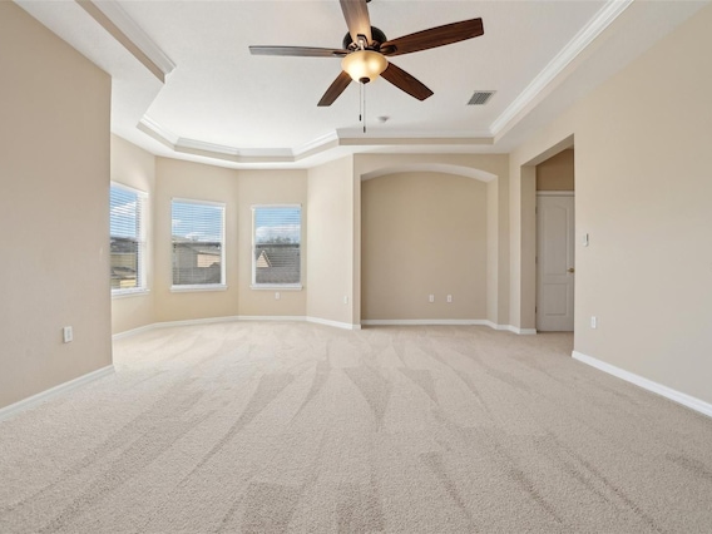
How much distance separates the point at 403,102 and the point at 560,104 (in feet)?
5.79

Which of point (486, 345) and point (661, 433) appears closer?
point (661, 433)

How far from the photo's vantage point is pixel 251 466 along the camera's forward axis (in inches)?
72.6

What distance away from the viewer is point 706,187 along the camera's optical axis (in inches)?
102

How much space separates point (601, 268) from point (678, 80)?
5.56 ft

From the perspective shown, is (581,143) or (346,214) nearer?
(581,143)

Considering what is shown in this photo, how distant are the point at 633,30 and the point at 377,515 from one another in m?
3.72

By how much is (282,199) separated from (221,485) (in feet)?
18.5

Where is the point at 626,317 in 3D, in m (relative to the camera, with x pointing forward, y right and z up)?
(3.34, 2.46, -0.46)

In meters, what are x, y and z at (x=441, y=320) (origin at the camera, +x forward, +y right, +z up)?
(6.45, 1.51, -0.94)

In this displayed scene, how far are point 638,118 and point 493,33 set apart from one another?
57.9 inches

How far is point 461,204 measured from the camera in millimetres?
6491

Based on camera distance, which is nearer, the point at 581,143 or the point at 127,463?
the point at 127,463

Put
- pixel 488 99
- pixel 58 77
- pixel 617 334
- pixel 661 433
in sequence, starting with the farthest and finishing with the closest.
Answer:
pixel 488 99 > pixel 617 334 > pixel 58 77 > pixel 661 433

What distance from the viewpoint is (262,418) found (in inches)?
96.0

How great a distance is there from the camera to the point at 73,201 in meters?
3.05

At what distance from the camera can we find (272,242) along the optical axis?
6.85 metres

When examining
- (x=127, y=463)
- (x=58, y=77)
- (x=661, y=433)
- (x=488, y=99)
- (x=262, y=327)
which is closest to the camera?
(x=127, y=463)

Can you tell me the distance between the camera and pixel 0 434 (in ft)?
7.23

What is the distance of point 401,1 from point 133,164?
4.53 metres

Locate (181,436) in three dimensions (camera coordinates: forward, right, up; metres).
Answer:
(2.16, -1.04, -1.01)

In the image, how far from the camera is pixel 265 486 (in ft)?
5.51

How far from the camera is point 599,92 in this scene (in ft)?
12.1
